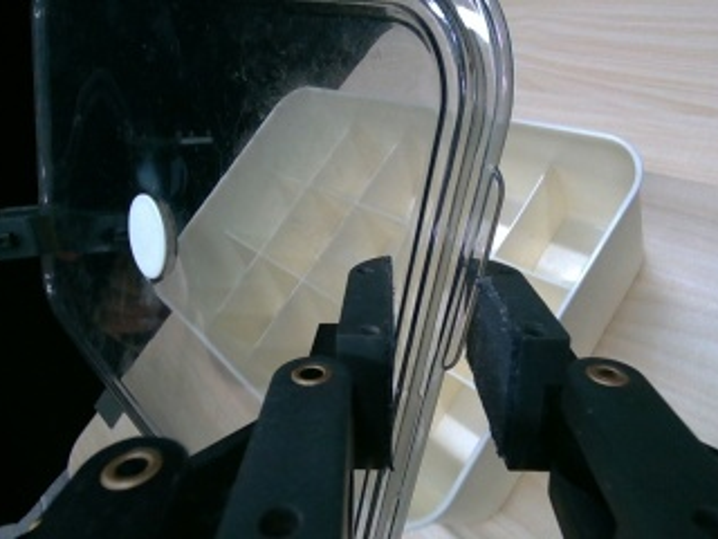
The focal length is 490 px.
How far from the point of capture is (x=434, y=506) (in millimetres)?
251

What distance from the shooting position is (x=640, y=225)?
21.9 centimetres

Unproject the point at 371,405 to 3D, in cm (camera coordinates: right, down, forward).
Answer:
(0.2, 2.1, 7.7)

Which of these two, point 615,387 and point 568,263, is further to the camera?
point 568,263

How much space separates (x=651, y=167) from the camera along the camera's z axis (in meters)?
0.278

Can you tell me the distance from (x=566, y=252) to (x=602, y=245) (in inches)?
3.53

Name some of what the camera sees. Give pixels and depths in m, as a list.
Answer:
- tray [573,189]: 0.269 m

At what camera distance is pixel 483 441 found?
183 millimetres

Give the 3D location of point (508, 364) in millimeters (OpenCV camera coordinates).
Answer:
(24, 15, 76)

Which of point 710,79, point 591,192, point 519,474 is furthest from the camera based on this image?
point 710,79

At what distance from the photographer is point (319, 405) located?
2.57 inches

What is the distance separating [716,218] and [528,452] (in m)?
0.241

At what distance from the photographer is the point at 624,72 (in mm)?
318

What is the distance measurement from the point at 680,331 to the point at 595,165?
93 millimetres

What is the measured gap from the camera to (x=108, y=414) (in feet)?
1.523

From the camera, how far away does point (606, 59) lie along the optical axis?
0.332 metres

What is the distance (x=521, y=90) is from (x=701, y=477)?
1.186 ft

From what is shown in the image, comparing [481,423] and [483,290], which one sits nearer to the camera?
[483,290]
